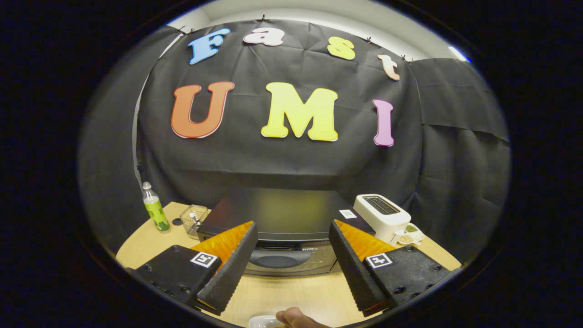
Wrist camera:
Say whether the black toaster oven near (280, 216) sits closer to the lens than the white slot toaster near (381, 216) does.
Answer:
yes
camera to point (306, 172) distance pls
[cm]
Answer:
63.1 centimeters
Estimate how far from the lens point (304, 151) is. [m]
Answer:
0.620 meters
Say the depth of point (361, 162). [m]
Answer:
0.677 meters
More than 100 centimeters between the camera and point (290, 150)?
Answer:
no
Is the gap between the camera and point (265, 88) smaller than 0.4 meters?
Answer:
no
